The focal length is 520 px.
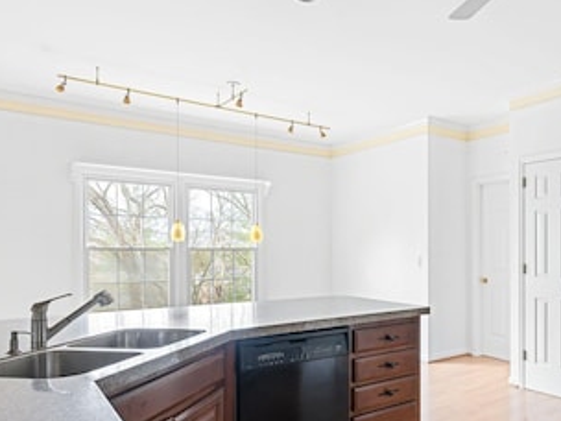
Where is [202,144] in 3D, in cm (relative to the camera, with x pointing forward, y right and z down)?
(611, -78, -69)

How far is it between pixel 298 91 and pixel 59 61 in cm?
181

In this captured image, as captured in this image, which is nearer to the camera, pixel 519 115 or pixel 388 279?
pixel 519 115

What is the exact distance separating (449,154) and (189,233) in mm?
2948

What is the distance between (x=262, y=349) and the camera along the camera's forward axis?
2.43m

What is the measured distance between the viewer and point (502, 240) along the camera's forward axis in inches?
212

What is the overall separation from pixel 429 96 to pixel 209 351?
3.45 metres

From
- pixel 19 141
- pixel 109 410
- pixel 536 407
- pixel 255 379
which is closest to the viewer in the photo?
pixel 109 410

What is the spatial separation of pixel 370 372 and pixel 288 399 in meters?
0.52

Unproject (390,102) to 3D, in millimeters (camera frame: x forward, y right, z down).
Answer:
(5021, 1079, -1030)

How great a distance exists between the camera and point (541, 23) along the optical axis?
309 centimetres

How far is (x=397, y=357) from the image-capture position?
112 inches

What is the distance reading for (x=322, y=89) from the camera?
15.5ft

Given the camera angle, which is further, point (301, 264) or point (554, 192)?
point (301, 264)

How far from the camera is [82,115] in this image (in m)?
5.56

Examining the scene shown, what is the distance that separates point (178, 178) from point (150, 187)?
29cm

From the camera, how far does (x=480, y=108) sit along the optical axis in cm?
502

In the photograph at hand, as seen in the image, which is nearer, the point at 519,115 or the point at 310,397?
the point at 310,397

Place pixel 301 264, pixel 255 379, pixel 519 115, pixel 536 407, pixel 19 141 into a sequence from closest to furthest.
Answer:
pixel 255 379
pixel 536 407
pixel 519 115
pixel 19 141
pixel 301 264

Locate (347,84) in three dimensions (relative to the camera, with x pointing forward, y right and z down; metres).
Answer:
(4.53, 0.60, -1.06)

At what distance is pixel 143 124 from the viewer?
582cm

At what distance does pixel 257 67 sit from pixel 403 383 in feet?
8.68

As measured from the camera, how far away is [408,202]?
18.7 ft
